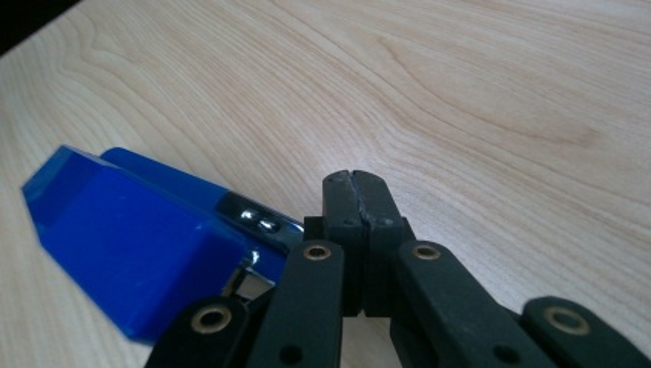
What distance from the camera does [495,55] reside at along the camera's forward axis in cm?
13.7

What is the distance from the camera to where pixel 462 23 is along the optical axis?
152 mm

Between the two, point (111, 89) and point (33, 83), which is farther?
point (33, 83)

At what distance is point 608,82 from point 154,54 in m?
0.238

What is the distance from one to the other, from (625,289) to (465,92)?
0.267ft

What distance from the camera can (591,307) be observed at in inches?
3.42

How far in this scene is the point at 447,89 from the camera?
13.5 centimetres

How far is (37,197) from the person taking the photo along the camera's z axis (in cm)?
11.6

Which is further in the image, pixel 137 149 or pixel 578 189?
pixel 137 149

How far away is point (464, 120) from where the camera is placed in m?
0.126

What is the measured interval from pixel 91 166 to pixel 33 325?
8.1 centimetres

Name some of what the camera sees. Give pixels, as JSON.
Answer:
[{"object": "stapler", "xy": [138, 236]}]

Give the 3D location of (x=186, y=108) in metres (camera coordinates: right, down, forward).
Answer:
(-0.074, -0.040, 0.178)

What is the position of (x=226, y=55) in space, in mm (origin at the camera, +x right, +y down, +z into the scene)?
(-57, -74, 191)

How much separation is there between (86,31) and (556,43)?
1.045 ft

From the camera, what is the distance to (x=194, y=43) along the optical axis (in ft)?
0.684

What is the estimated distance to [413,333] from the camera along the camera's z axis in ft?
0.217

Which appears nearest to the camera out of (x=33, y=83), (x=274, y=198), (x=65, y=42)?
(x=274, y=198)
